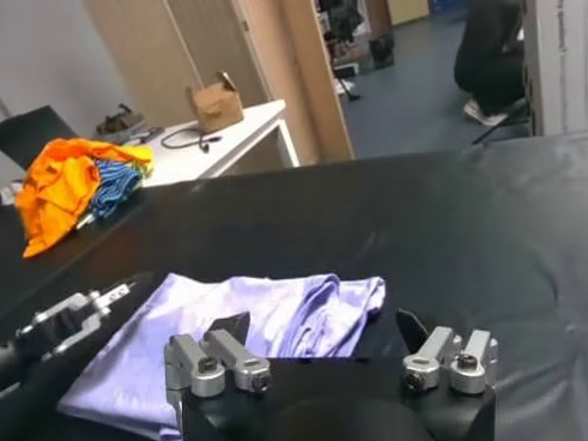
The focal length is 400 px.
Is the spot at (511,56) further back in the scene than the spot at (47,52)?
No.
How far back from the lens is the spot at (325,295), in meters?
0.37 m.
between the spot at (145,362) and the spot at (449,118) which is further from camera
The spot at (449,118).
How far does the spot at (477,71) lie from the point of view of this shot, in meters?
2.40 m.
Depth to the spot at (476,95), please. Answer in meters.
2.51 m.
